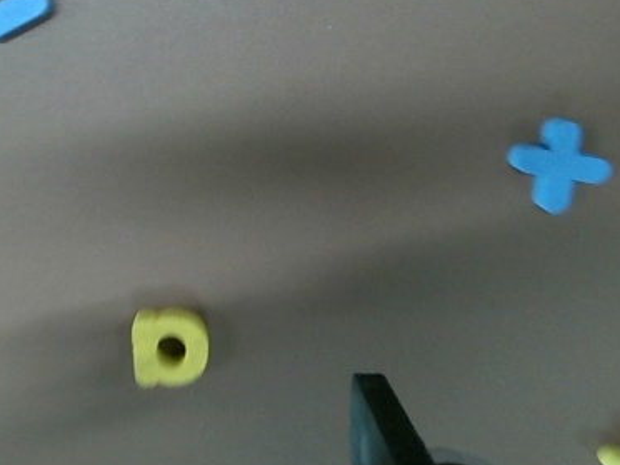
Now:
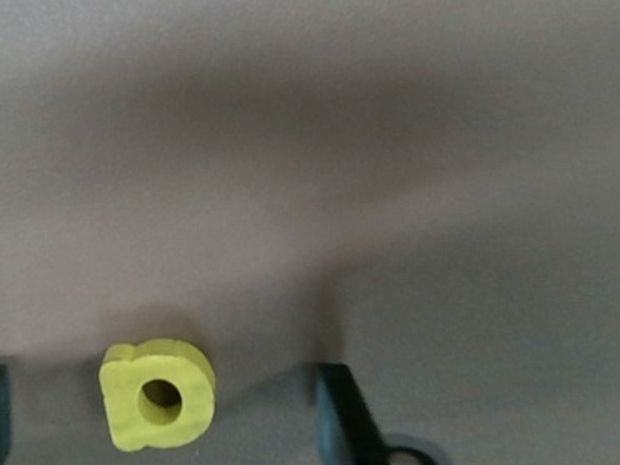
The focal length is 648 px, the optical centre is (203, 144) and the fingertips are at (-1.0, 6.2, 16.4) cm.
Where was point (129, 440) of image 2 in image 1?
[146, 379]
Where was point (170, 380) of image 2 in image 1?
[179, 337]
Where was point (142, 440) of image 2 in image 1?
[156, 379]
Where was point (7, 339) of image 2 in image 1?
[66, 301]
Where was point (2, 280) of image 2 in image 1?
[69, 260]
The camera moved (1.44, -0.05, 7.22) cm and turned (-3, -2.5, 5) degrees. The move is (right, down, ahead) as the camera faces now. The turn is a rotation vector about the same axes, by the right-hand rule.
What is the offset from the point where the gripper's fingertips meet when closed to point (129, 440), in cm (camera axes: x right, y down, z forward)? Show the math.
Same point in image 1: (146, 379)
Lens distortion: small
With the camera's turn undone = (146, 379) rotated by (3, 2.5, -5) degrees = (194, 344)
Parallax in y = 344 − 440 = -96 px
Pixels from centre = 344 − 144 = 200 px
Depth = (focal length × move down − pixels from centre × move ahead) ÷ parallax = (648 × (-0.05) − 200 × 7.22) ÷ (-96) = (-32.4 − 1444) ÷ (-96) = -1476.4 ÷ (-96) = 15.4 cm
Right of the camera = (x − centre x) × depth ÷ focal length = (129 − 203) × 15.4 ÷ 648 = -1.8 cm
Down from the camera = (y − centre y) × depth ÷ focal length = (440 − 144) × 15.4 ÷ 648 = 7.0 cm
From the fingertips = (right, down, depth) − fingertips = (-1.8, 7.0, 15.4) − (-1.0, 6.2, 16.4) = (-0.8, 0.8, -1.0) cm
Is that point where the fingertips would close? yes
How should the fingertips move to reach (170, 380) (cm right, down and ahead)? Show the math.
Same point in image 1: (179, 337)
Lens distortion: small
With the camera's turn undone = (179, 337) rotated by (3, 2.5, -5) degrees = (223, 301)
Parallax in y = 301 − 380 = -79 px
Pixels from centre = 301 − 144 = 157 px
Depth = (focal length × move down − pixels from centre × move ahead) ÷ parallax = (648 × (-0.05) − 157 × 7.22) ÷ (-79) = (-32.4 − 1133.54) ÷ (-79) = -1165.94 ÷ (-79) = 14.8 cm
Right of the camera = (x − centre x) × depth ÷ focal length = (170 − 203) × 14.8 ÷ 648 = -0.8 cm
Down from the camera = (y − centre y) × depth ÷ focal length = (380 − 144) × 14.8 ÷ 648 = 5.4 cm
From the fingertips = (right, down, depth) − fingertips = (-0.8, 5.4, 14.8) − (-1.0, 6.2, 16.4) = (0.2, -0.8, -1.6) cm
Is that point where the fingertips would close? yes
